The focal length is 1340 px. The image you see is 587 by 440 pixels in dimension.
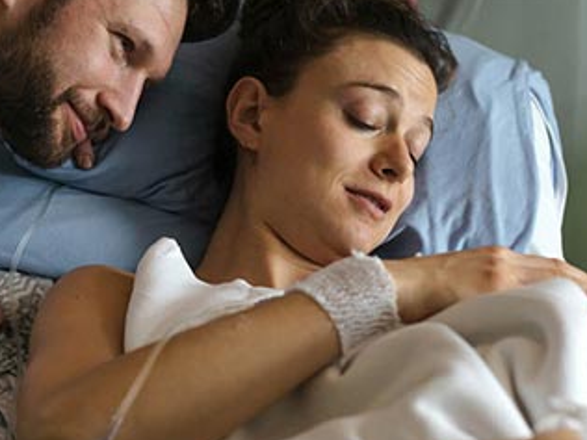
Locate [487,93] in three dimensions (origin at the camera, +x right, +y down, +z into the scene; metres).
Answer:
(0.27, -0.18, 1.91)

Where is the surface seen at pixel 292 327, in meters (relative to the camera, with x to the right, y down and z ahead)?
(0.00, 0.10, 1.23)

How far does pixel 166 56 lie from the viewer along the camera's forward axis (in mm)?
1696

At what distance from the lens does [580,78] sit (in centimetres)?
264

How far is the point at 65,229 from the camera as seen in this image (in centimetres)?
174

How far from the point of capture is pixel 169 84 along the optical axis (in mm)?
1881

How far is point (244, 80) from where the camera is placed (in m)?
1.78

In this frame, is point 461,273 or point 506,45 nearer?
point 461,273

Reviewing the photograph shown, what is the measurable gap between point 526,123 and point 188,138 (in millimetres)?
485

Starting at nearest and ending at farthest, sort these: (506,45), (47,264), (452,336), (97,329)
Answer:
1. (452,336)
2. (97,329)
3. (47,264)
4. (506,45)

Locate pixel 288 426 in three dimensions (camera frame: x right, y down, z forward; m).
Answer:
(0.00, 0.19, 1.23)

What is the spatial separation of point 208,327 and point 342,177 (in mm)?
429

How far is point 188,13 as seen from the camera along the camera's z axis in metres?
1.79

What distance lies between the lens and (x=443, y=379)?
1098mm

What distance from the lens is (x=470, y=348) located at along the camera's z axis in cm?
115

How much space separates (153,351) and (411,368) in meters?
0.23

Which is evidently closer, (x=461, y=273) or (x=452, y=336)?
(x=452, y=336)

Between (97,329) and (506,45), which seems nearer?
(97,329)

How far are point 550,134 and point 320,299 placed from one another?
0.85 metres

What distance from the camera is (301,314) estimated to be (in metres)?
1.24

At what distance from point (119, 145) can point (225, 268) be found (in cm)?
27

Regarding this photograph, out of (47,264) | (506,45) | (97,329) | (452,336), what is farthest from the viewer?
(506,45)

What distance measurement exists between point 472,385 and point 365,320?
0.63ft
